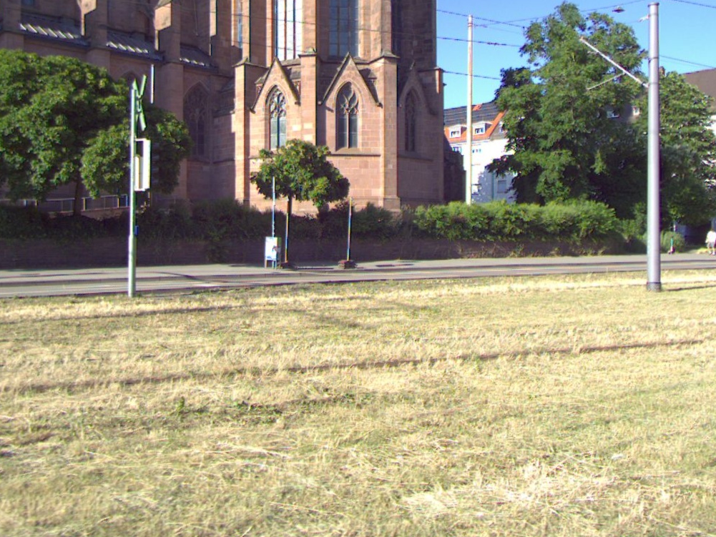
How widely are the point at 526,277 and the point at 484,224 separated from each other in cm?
2107

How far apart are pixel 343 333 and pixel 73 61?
870 inches

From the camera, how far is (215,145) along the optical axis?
45959 mm

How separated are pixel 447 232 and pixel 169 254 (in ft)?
52.3

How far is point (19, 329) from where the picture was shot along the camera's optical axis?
987 centimetres

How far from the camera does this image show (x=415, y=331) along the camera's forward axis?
984cm

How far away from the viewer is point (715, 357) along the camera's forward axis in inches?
315

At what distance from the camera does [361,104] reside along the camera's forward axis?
1676 inches

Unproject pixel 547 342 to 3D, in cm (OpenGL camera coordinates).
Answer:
(234, -87, -905)

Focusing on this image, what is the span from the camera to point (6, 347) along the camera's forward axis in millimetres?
8449

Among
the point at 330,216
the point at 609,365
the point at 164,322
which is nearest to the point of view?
the point at 609,365

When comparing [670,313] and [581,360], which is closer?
[581,360]

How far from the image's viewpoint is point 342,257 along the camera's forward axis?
1217 inches

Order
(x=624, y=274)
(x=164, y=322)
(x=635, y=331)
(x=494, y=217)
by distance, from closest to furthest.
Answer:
1. (x=635, y=331)
2. (x=164, y=322)
3. (x=624, y=274)
4. (x=494, y=217)

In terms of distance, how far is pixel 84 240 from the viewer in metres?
27.7

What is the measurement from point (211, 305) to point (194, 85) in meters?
35.9

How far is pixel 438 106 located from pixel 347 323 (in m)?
38.0

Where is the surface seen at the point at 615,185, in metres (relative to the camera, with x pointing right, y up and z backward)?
(20.32, 6.42, -57.38)

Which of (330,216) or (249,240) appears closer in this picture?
(249,240)

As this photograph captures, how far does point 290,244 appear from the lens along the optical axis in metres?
33.2

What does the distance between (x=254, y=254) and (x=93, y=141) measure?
911 centimetres

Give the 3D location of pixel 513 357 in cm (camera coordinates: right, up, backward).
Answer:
(170, -93, -799)

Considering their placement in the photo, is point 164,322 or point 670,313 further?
point 670,313
